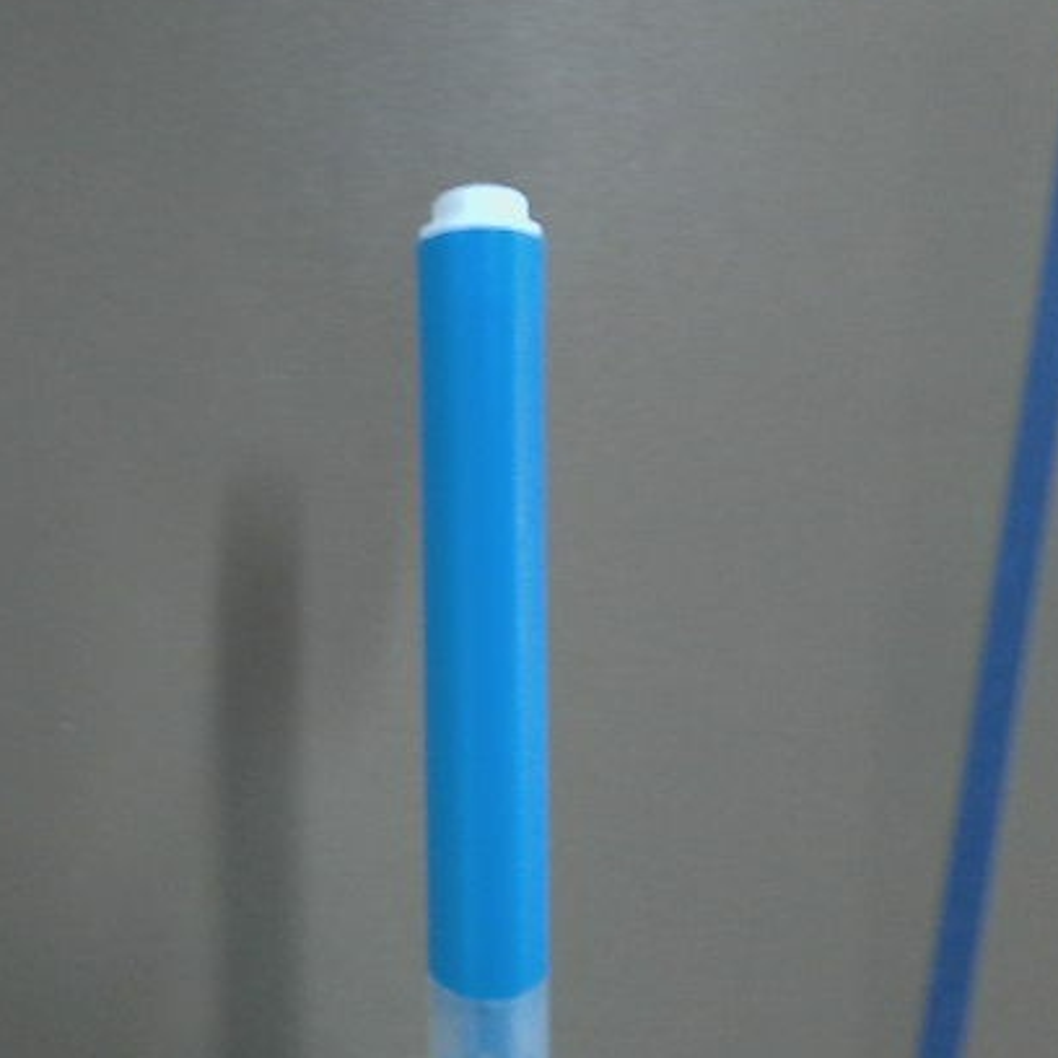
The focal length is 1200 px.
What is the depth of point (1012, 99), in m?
0.247
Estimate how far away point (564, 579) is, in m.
0.236
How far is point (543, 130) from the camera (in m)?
0.240
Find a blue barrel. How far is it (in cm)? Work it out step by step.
Pixel: (488, 634)
Opposite edges: (427, 656), (546, 653)
Size in pixels = √((546 − 427)² + (656 − 653)²) = 119 px
Actual size ≈ 1.4 cm
Depth = focal length × actual size ÷ size in pixels = 1200 × 1.4 ÷ 119 = 14.1 cm
